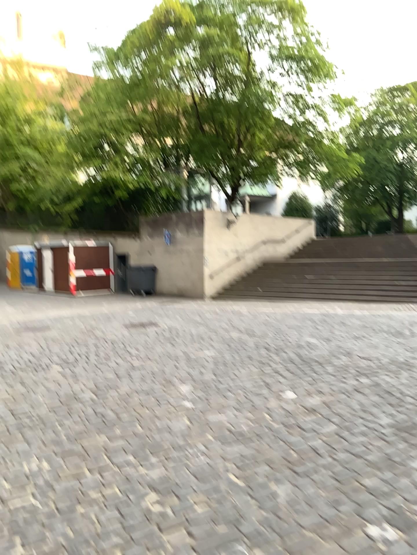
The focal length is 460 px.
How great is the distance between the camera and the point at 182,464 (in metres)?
3.15

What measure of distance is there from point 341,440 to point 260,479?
85 centimetres

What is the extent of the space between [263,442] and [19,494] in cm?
168

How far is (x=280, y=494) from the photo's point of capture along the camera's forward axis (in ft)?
8.98

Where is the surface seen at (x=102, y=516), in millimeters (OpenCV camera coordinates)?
(-593, 1330, 2568)

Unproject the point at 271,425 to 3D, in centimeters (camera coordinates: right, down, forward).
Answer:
(51, 122, 380)

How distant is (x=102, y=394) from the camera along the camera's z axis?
15.7 feet

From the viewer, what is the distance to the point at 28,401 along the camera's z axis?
15.4 feet

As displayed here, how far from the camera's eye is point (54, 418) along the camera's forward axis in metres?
4.16

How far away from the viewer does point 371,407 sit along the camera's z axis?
410cm

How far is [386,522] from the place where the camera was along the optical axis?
2420 millimetres

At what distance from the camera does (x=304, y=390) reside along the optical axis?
15.4 ft

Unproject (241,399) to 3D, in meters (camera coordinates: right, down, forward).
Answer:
(0.31, 1.19, 4.49)

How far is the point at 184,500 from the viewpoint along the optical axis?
8.82 feet
